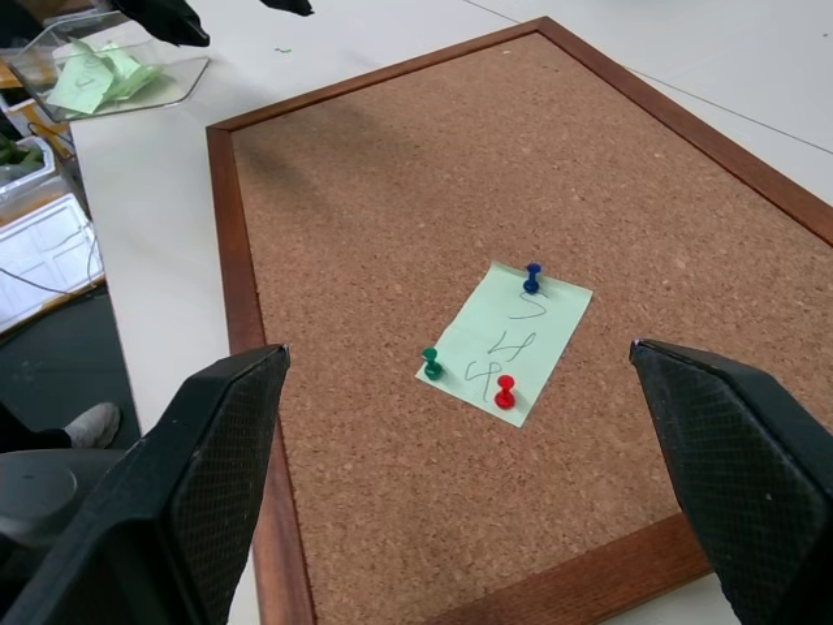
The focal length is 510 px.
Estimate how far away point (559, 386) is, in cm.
20.9
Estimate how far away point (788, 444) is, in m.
0.063
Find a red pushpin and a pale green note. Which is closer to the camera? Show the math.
Red pushpin: at (506, 387), depth ≈ 19.9 cm
Pale green note: at (509, 343), depth ≈ 22.5 cm
Compare the depths: 19.9 < 22.5
Answer: red pushpin
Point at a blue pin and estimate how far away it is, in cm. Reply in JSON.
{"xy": [532, 274], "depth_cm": 23.6}
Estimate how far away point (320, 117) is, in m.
0.378
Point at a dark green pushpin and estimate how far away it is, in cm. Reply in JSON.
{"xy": [432, 358], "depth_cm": 21.2}
